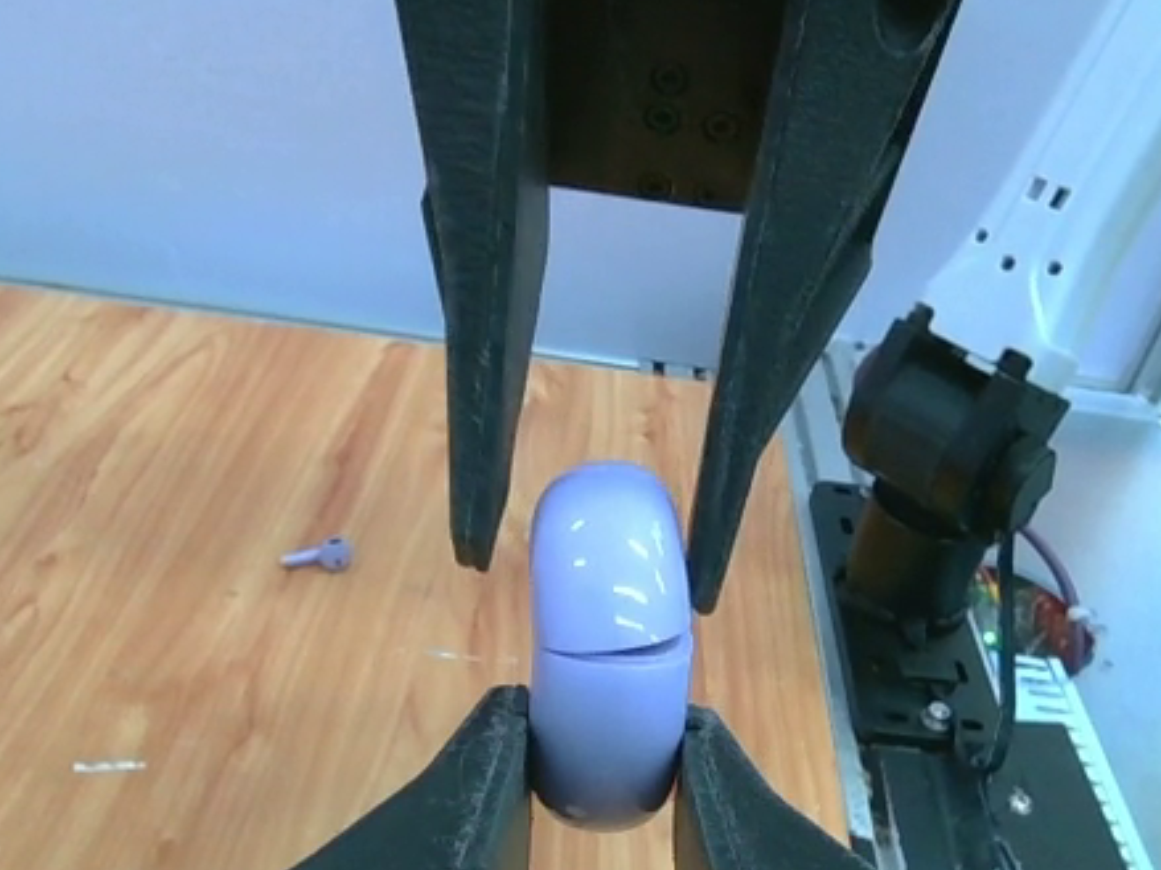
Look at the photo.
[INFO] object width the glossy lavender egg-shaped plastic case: 2.0 cm
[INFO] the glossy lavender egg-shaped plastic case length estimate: 4.7 cm
